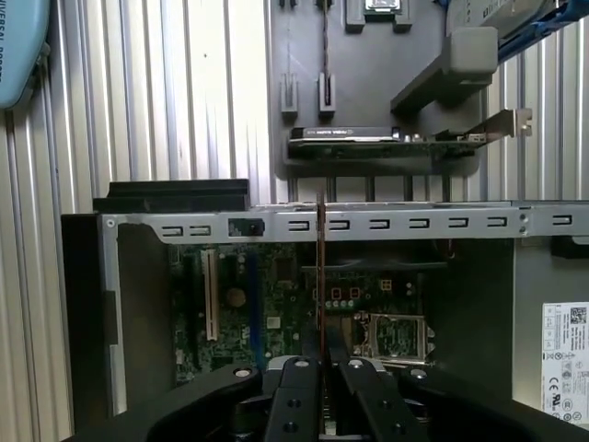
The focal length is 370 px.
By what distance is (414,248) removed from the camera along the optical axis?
0.220 m

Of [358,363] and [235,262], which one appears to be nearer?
[358,363]

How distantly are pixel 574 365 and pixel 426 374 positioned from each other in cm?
17.7

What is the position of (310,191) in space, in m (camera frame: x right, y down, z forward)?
(0.016, -0.034, 0.365)

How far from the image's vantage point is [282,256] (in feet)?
1.176

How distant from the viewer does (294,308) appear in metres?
0.362

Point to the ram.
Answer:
[321,250]

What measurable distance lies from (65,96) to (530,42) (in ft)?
1.329

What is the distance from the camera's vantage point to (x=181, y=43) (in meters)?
0.354

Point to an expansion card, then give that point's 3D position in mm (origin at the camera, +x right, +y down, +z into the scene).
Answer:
(386, 138), at (73, -68, 288)

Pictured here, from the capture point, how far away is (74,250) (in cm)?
19.8

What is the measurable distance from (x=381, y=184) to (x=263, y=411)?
0.295 meters

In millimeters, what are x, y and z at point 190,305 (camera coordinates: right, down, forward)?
(-103, 79, 357)

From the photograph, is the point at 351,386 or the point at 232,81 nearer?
the point at 351,386

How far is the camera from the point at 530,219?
7.90 inches

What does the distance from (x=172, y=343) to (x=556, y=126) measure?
44.7 centimetres

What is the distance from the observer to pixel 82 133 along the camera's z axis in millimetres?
357

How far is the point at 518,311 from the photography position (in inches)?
8.66
